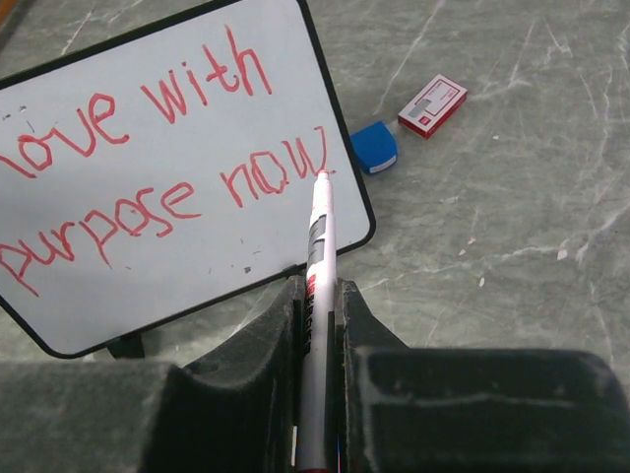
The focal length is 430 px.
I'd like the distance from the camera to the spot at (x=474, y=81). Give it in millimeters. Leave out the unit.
448

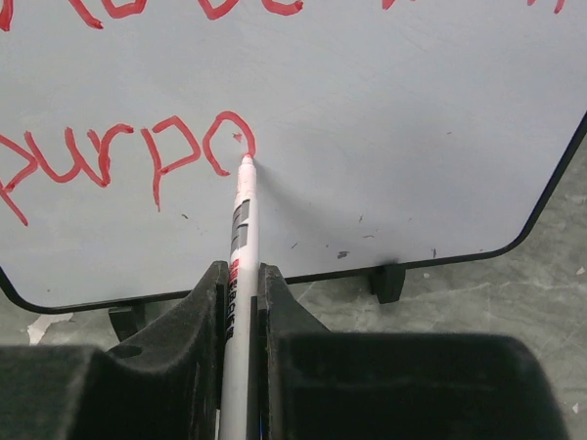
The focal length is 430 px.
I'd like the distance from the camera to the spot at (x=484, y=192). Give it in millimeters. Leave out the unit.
234

